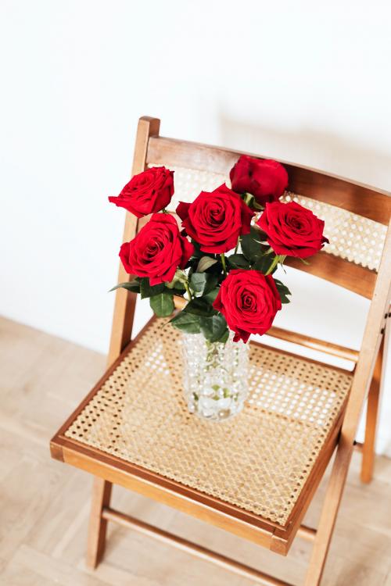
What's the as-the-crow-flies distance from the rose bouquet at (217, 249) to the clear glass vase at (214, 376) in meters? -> 0.31 meters
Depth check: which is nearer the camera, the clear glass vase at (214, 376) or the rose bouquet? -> the rose bouquet
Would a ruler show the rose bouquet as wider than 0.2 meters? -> yep
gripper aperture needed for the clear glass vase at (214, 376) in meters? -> 0.10 meters
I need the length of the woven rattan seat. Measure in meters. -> 0.39 meters
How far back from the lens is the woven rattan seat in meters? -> 1.63 meters
